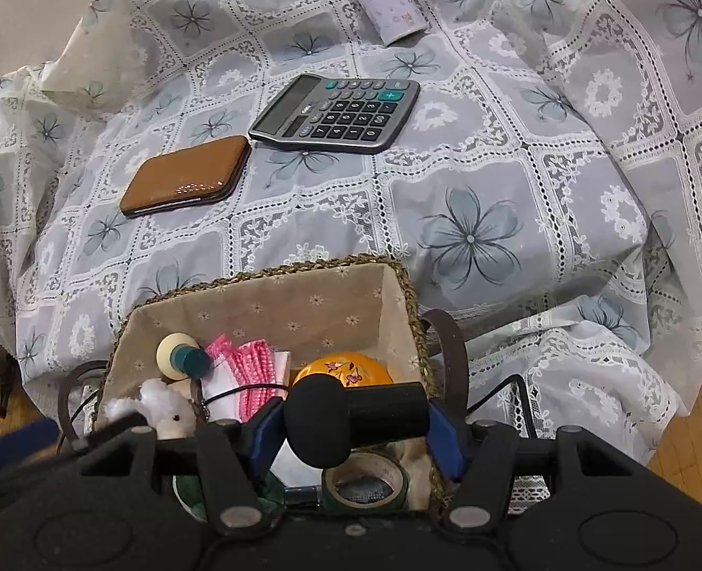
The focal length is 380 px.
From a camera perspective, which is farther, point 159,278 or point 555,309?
point 159,278

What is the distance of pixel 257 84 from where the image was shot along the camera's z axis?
0.47m

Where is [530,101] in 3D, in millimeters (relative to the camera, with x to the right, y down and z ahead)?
(156, -165, 294)

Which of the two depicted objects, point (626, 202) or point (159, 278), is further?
point (159, 278)

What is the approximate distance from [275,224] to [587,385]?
0.25 metres

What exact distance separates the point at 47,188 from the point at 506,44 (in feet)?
2.22

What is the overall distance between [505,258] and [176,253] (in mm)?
258

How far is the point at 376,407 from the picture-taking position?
0.13 meters

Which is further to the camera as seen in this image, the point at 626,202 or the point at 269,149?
the point at 269,149

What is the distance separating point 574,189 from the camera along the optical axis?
0.24 meters

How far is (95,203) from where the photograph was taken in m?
0.43

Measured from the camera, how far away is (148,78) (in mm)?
509

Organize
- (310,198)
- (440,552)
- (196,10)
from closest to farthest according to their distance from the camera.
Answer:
1. (440,552)
2. (310,198)
3. (196,10)

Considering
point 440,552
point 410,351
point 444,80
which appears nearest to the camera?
point 440,552

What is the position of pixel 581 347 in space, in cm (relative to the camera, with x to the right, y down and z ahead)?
(15.7, 4.0, 23.2)

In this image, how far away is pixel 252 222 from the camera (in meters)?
0.30

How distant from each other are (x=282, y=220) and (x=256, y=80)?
0.30 meters

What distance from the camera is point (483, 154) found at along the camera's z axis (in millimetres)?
274

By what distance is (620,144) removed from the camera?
0.23 m

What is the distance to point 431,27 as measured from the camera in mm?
418

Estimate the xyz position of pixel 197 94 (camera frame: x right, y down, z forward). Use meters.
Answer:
(-0.225, -0.285, 0.499)

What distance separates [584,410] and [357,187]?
22.2 cm
